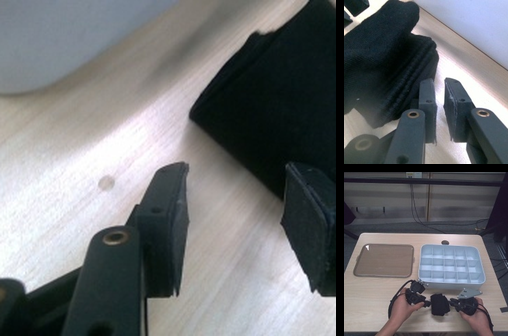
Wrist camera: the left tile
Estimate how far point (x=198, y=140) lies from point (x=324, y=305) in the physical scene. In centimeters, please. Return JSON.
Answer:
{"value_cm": 9.7}
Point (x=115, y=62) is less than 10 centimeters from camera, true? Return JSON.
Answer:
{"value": false}
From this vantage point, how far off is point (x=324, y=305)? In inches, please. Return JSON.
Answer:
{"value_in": 5.2}
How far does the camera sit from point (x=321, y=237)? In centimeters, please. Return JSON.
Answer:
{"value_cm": 6.9}
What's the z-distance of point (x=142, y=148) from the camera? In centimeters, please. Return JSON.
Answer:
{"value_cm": 13.5}
